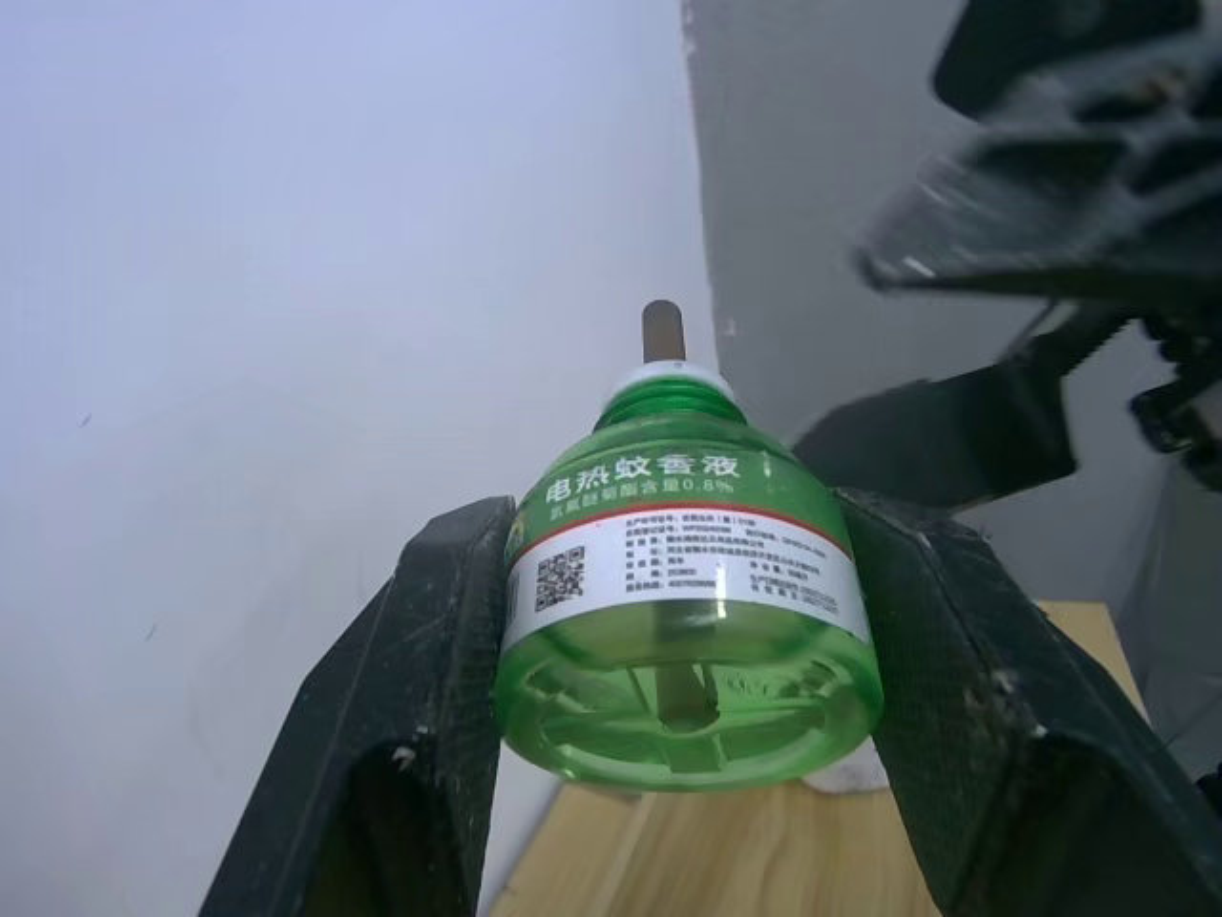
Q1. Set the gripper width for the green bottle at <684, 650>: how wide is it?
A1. 1.4 inches.

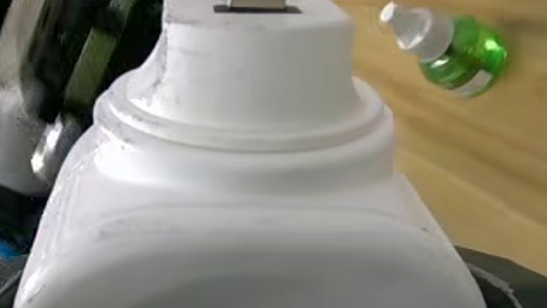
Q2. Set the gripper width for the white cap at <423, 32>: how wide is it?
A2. 1.0 inches.

